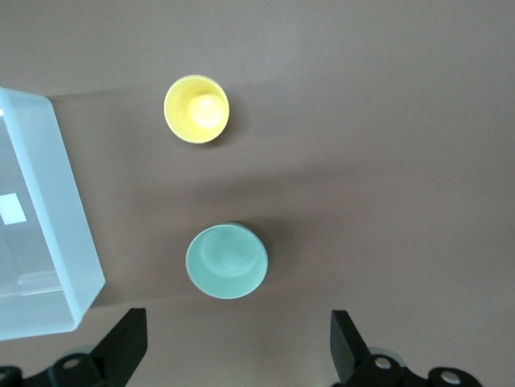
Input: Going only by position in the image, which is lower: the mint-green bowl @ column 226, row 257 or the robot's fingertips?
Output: the robot's fingertips
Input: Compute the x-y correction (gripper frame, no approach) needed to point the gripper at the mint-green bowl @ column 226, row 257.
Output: left: 45 millimetres, down: 68 millimetres
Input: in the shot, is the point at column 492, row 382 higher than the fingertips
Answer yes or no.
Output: no
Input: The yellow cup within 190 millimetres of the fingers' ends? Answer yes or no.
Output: no
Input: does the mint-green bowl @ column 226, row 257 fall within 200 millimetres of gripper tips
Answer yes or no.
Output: no
